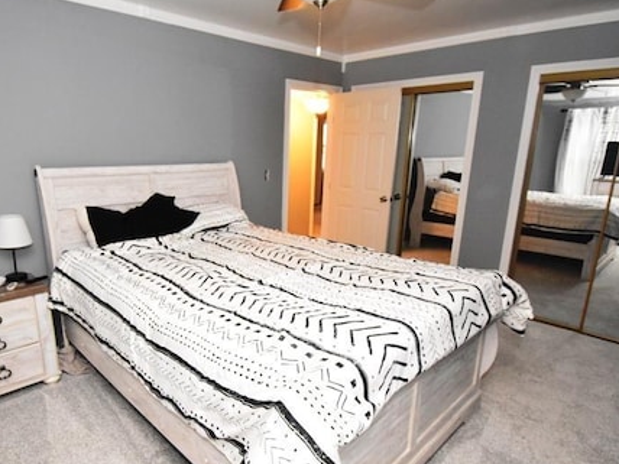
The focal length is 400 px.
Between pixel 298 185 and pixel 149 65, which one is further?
pixel 298 185

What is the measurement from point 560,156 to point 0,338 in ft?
14.5

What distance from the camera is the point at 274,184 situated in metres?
4.27

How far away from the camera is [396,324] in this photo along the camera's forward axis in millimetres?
1623

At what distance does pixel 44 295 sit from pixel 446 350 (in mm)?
2274

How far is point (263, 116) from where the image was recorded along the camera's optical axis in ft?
13.1

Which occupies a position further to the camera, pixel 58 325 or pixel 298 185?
pixel 298 185

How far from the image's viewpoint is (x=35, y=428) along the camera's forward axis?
1971 mm

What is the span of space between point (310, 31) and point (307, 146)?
6.95 ft

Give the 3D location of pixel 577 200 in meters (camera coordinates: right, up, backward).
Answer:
(2.21, 0.25, -3.76)

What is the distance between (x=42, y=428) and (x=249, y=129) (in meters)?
2.96

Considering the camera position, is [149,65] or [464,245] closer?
[149,65]

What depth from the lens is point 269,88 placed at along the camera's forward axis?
13.1 feet

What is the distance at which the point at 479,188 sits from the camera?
407 centimetres

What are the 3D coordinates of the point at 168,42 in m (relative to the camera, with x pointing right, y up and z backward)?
(-1.13, 1.50, -3.12)

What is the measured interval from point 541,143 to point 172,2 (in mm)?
3229

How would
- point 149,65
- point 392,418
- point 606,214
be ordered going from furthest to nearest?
1. point 606,214
2. point 149,65
3. point 392,418

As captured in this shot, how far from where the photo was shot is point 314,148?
5.87 metres

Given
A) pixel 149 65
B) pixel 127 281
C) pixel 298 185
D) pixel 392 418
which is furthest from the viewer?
pixel 298 185

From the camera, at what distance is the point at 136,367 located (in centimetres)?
179

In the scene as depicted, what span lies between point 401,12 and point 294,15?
0.81m

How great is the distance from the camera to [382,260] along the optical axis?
8.24ft

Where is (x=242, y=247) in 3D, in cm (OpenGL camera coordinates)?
(-48, -11, -272)
